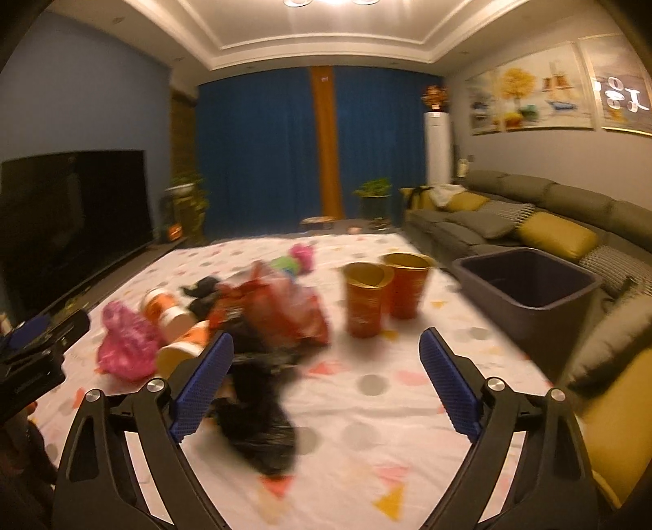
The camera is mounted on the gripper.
- depth check: the sofa near (509, 212) beyond the bin near (526, 285)? (yes/no)
- Yes.
- depth check: point (184, 71) beyond point (229, 71)? (yes/no)
- No.
- depth check: point (406, 119) beyond point (252, 393)? (yes/no)
- Yes.
- Tell me the distance from the camera to point (212, 162). [centimeters] Answer in a sentence.
- The range from the camera to point (212, 162) is 306 centimeters.
- Measure the straight-line distance from the bin near (526, 285) to the sofa near (509, 212). [centimeters] Answer in a sentence.
- As the crow flies, the bin near (526, 285) to the sofa near (509, 212) is 166 centimeters.
- Point (247, 203) is how far from the camera, in centimeters? Answer in a sentence.
- The estimated depth of point (247, 203) from the camera is 329 centimeters.
- Measure the straight-line distance from point (229, 71) to point (252, 393). [centimeters] Answer in a sentence.
- The straight-line distance between point (229, 71) and point (252, 393) is 374 centimeters.
